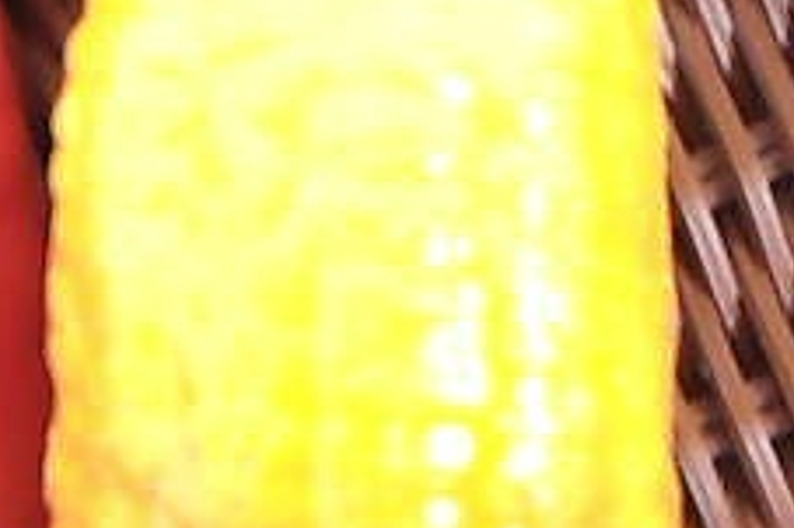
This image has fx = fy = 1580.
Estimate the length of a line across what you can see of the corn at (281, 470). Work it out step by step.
Actual size ≈ 4.1 cm
Endpoints: (47, 470), (676, 470)
Size in the image = 676 - 47 = 629 px
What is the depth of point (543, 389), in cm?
9.5
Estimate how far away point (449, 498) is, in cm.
9.3
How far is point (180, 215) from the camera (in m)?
0.095
